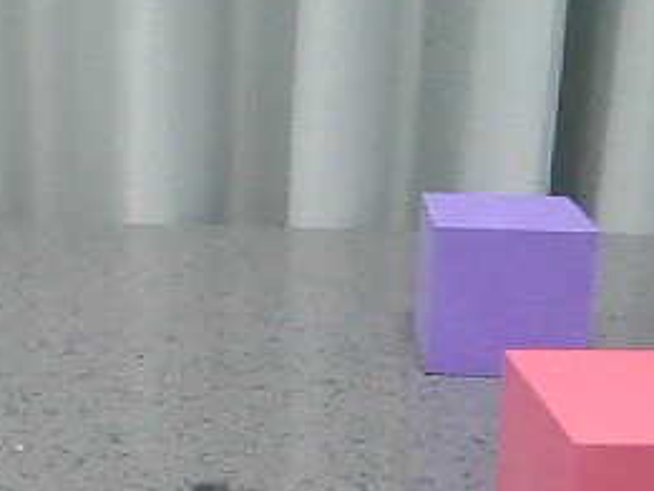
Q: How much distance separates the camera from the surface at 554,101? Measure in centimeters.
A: 71.1 cm
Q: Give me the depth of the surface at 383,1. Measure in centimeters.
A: 69.6 cm
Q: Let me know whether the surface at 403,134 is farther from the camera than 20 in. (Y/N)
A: Y
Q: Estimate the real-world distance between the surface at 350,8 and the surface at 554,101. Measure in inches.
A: 5.0 in
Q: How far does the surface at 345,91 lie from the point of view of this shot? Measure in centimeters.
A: 69.9 cm
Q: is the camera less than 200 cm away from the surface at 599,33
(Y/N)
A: Y
